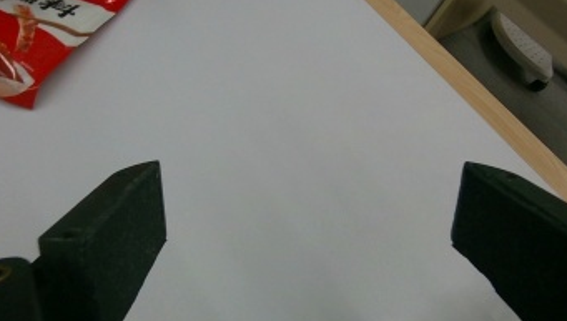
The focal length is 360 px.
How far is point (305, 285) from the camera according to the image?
0.25 metres

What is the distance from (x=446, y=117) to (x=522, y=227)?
340 millimetres

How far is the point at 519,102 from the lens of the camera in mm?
1563

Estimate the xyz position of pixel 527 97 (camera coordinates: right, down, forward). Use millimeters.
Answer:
(1080, -280, 1603)

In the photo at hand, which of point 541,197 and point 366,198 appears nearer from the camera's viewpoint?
point 541,197

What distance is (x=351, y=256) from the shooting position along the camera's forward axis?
10.59 inches

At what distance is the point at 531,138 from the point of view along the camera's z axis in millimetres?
449

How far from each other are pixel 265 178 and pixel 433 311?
0.16m

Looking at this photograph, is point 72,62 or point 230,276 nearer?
point 230,276

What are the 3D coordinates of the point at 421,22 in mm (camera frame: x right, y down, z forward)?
(560, -561, 1465)

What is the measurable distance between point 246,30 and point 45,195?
23.6 centimetres

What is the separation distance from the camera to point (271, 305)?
0.23m

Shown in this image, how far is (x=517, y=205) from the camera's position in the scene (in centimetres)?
7.8

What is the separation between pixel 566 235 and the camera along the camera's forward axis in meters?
0.07

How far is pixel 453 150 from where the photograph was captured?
364mm

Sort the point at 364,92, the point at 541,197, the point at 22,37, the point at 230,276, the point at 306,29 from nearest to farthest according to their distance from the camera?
the point at 541,197, the point at 230,276, the point at 22,37, the point at 364,92, the point at 306,29

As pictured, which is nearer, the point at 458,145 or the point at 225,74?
the point at 225,74

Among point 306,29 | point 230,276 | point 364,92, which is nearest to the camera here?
point 230,276

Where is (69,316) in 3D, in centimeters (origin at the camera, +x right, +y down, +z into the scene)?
(-4.0, 2.9, 6.6)

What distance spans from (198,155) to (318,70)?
0.16 metres

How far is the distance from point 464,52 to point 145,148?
1.73m

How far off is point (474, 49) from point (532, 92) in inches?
12.59

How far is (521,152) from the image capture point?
429 mm
